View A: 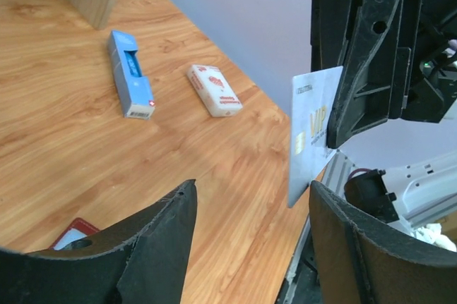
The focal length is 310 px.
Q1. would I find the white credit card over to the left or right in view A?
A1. Right.

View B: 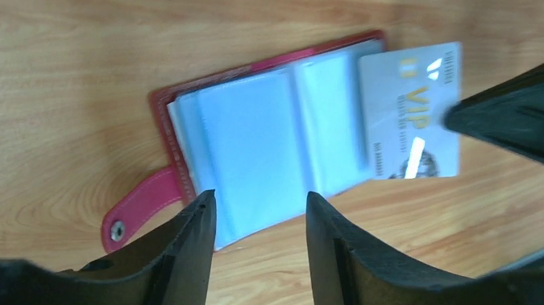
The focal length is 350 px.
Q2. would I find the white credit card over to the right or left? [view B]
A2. Right.

